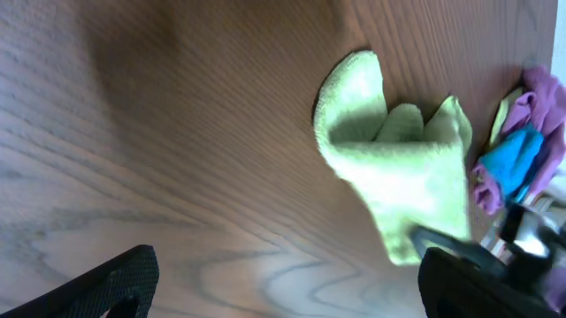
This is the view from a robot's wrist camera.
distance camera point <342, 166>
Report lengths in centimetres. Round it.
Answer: Roughly 26 cm.
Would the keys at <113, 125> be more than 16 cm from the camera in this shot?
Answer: This photo doesn't show any keys.
